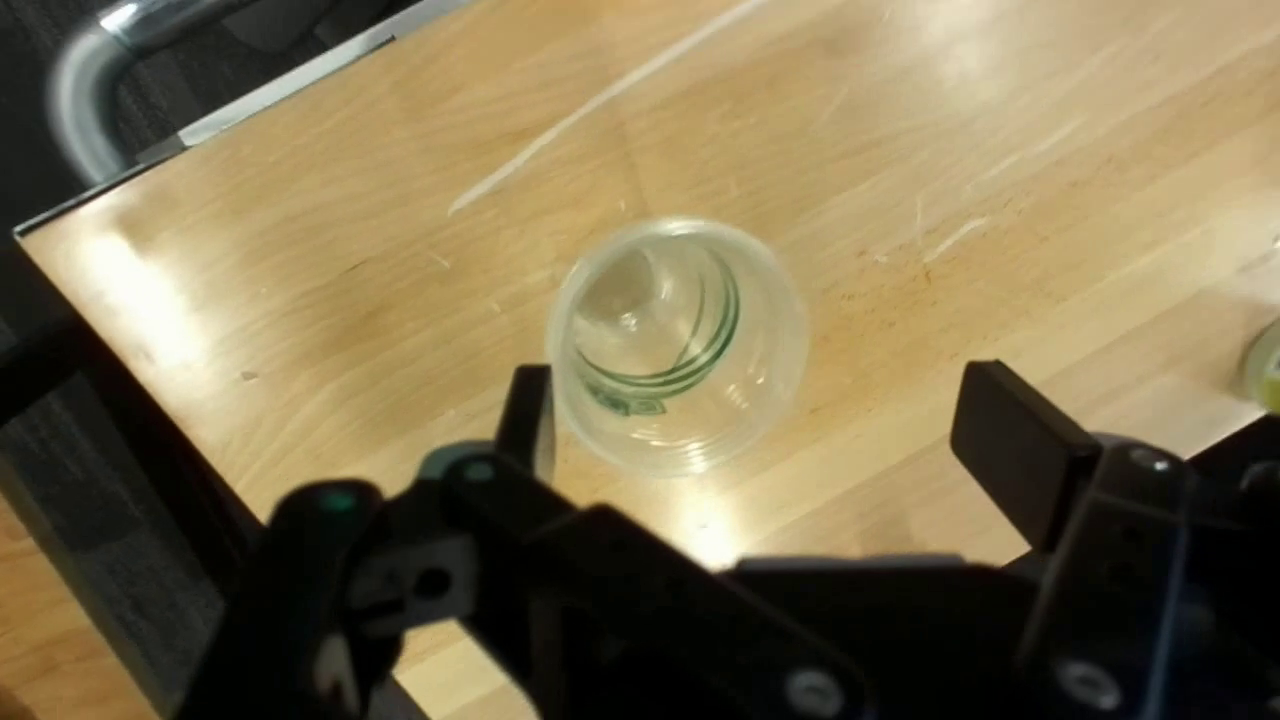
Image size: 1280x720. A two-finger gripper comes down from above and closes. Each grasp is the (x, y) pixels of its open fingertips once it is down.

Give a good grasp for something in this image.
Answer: [[566, 437], [652, 366]]

